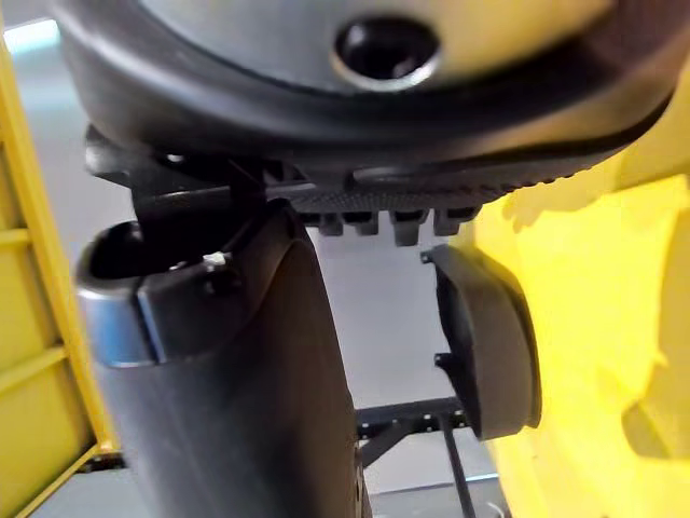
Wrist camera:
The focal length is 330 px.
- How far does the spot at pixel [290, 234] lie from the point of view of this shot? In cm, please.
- Looks like 7.0 centimetres.
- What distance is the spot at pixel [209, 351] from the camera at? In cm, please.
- I'd estimate 5.1 centimetres.
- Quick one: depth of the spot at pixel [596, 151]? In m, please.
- About 0.063 metres.
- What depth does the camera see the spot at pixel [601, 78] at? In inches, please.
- Close to 1.9 inches.
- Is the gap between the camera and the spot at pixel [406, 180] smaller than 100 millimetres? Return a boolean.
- true
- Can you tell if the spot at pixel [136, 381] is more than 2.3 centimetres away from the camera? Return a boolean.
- true
